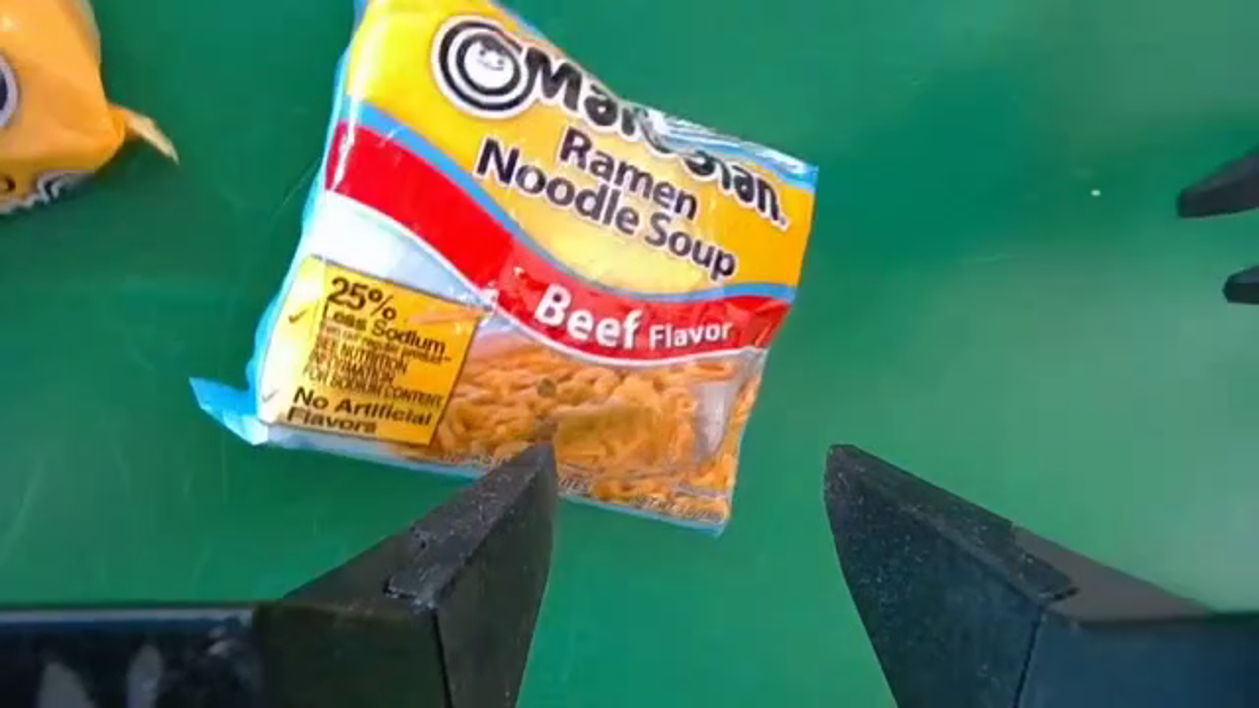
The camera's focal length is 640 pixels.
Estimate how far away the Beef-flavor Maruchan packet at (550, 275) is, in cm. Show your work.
Actual size ≈ 11.8 cm
Endpoints: (307, 202), (772, 342)
Size in pixels = √((772 - 307)² + (342 - 202)²) = 486 px
Distance = focal length · actual size / size in pixels = 640 · 11.8 / 486 = 15.5 cm
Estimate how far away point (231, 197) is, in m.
0.153
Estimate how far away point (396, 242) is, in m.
0.132
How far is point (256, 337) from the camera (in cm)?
15.4
